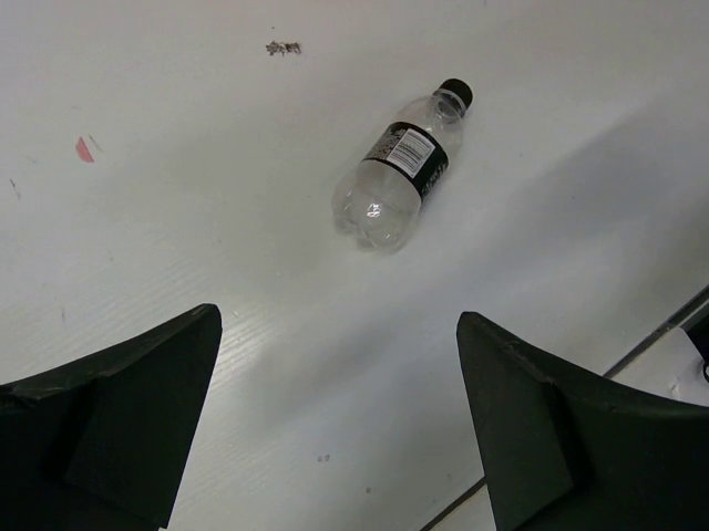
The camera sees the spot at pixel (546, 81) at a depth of 0.414 metres.
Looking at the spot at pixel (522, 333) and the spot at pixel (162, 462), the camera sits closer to the spot at pixel (162, 462).
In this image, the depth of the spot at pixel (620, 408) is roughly 0.065 metres.
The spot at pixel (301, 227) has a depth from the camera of 0.345 metres.
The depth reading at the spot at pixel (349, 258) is 0.346 metres.
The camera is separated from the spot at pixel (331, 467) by 0.313 metres.
